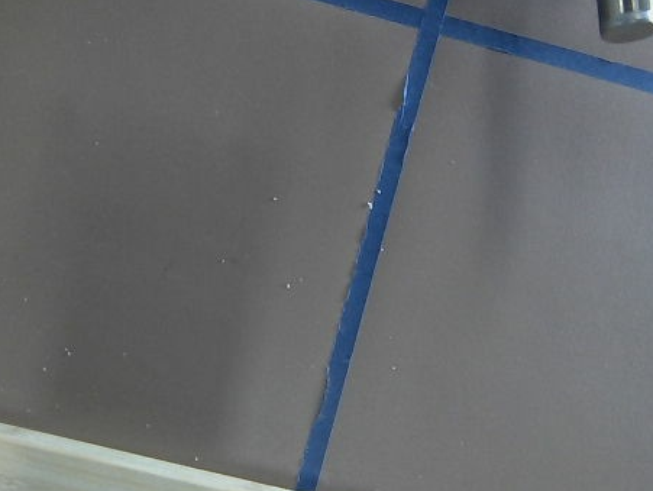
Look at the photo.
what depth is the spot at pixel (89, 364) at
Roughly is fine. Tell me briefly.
33cm, roughly.
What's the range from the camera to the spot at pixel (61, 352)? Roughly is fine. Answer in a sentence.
That's 33cm.
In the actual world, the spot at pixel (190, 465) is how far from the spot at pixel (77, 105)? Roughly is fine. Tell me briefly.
Approximately 18cm.
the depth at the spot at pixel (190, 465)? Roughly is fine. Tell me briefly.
Looks like 34cm.
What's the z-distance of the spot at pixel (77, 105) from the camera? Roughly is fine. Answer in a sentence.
The spot at pixel (77, 105) sits about 33cm away.
